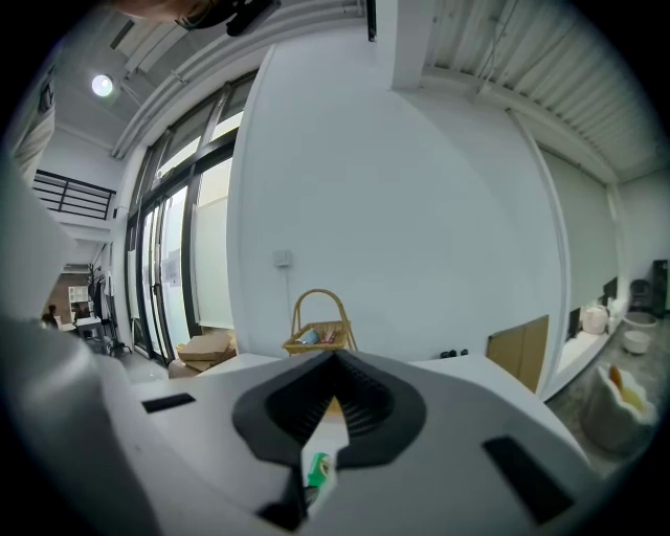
Kindly provide the distance between the spot at pixel (x=225, y=196) and the spot at pixel (x=261, y=173).
(A) 718 millimetres
(B) 1519 millimetres
=> A
Range to the spot at pixel (x=224, y=149)?
(A) 3040 millimetres
(B) 1902 millimetres
(C) 1190 millimetres
=> C
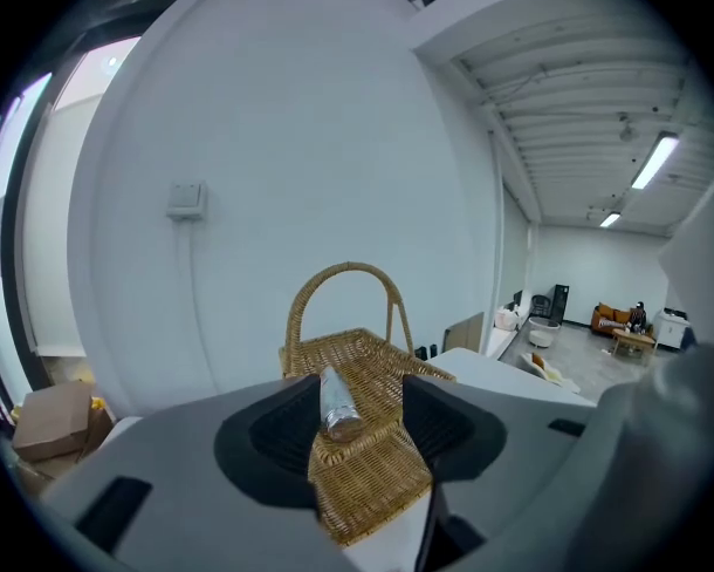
Kindly provide the distance between the spot at pixel (x=425, y=260) and the spot at pixel (x=331, y=158).
(A) 1151 millimetres
(B) 537 millimetres
=> B
Range to the spot at pixel (x=331, y=158)?
(A) 462 millimetres
(B) 306 millimetres
=> A
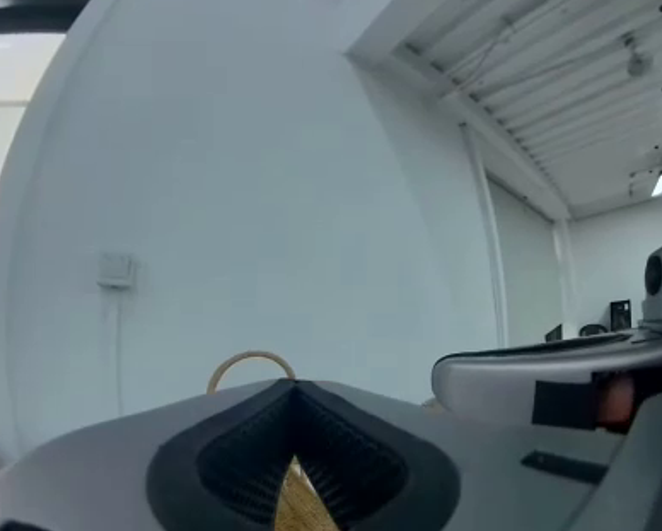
Kindly provide the distance between the spot at pixel (x=500, y=321) and the spot at pixel (x=475, y=105).
(A) 816 millimetres
(B) 396 millimetres
(C) 192 millimetres
(D) 1681 millimetres
=> D
Range to the spot at pixel (x=359, y=374)?
(A) 852 millimetres
(B) 1396 millimetres
=> A
